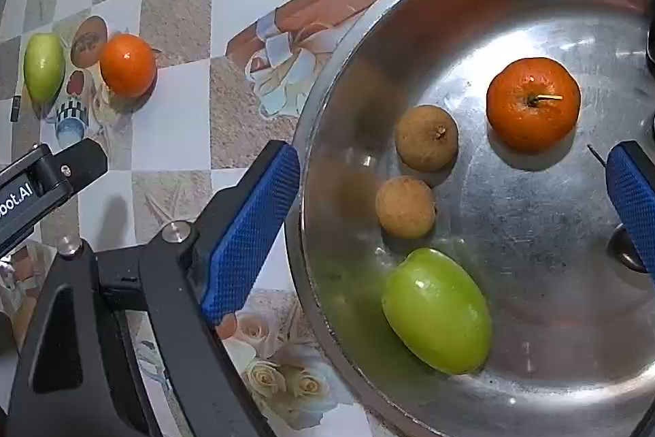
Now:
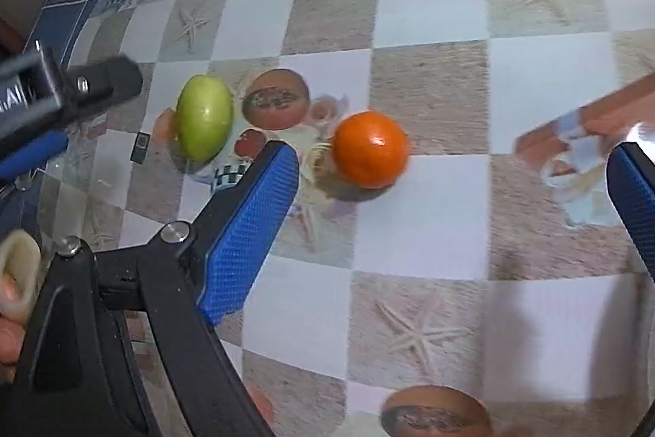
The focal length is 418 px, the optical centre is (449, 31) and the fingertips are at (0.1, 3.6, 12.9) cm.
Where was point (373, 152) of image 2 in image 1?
[120, 65]
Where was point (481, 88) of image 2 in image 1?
[207, 3]
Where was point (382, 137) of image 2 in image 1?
[129, 52]
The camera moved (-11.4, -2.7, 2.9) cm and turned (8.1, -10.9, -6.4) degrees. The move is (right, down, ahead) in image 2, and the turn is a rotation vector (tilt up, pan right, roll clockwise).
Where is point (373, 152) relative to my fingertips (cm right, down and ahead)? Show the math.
Same point in image 1: (120, 65)
Lens distortion: too large to triangulate
Estimated depth: about 17.7 cm
Right of the camera: about -3.3 cm
Down from the camera: about 5.3 cm
From the fingertips = (right, down, depth) - fingertips = (-3.3, 5.3, 17.7) - (0.1, 3.6, 12.9) = (-3.4, 1.7, 4.8) cm
Between the fingers? no
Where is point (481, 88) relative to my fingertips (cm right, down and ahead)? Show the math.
Same point in image 1: (207, 3)
Lens distortion: too large to triangulate
Estimated depth: about 21.2 cm
Right of the camera = (x - centre x) * depth / focal length = (481 - 449) * 21.2 / 418 = 1.6 cm
Down from the camera = (y - centre y) * depth / focal length = (88 - 31) * 21.2 / 418 = 2.9 cm
From the fingertips = (right, down, depth) - fingertips = (1.6, 2.9, 21.2) - (0.1, 3.6, 12.9) = (1.5, -0.7, 8.3) cm
Between the fingers? no
